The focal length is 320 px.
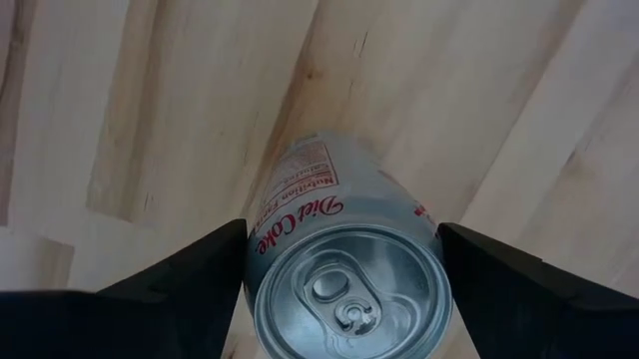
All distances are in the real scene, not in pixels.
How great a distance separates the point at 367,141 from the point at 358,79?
0.035 m

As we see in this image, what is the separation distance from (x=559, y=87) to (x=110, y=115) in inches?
9.94

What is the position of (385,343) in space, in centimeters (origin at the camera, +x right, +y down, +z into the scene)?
(1.9, 4.8, 9.5)

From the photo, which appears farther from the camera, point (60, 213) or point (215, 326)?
point (60, 213)

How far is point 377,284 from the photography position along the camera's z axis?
92 mm

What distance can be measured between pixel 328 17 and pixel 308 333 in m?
0.148

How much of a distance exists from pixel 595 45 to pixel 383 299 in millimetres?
189

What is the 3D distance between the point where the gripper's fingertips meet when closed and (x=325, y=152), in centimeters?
4.3

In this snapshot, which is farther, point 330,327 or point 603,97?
point 603,97

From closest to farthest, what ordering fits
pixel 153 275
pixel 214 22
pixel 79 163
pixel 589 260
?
pixel 153 275
pixel 214 22
pixel 79 163
pixel 589 260

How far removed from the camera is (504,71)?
0.177m

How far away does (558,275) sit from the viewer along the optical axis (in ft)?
0.225

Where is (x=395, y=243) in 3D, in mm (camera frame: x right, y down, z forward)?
(20, 17, 89)

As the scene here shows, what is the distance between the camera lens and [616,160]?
197 millimetres

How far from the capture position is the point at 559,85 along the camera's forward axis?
181 millimetres

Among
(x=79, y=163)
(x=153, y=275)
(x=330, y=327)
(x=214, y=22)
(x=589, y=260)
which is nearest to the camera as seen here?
(x=153, y=275)

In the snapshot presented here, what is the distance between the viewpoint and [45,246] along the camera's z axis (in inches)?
7.95

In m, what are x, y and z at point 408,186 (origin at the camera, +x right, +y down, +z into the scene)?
(0.054, 0.003, 0.198)

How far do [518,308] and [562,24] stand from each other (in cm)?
17.3

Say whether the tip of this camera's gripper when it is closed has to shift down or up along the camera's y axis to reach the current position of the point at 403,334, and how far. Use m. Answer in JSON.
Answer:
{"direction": "down", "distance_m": 0.026}

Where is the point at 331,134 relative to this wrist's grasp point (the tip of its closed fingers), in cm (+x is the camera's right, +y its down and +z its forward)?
(-0.4, -4.6, 6.7)

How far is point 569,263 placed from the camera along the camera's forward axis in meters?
0.221

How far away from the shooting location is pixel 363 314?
93mm

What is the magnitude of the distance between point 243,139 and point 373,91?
78 millimetres

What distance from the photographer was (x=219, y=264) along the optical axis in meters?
0.079

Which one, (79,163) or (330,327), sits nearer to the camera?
(330,327)

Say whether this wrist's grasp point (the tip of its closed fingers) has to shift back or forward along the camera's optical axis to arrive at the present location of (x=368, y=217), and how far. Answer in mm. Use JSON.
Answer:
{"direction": "back", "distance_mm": 21}
